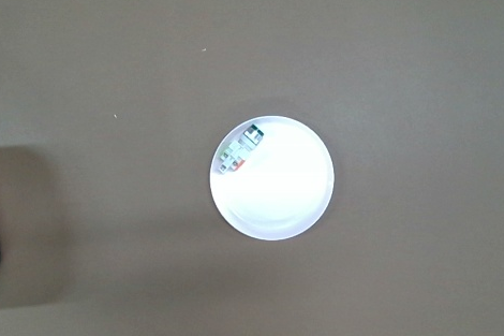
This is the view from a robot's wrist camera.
Input: what depth is the pink plate seen at x=281, y=188 at
Answer in millimetres.
Output: 630
Input: The pink plate seen at x=281, y=188 — how wide is it in reality? Answer in millimetres.
Output: 186
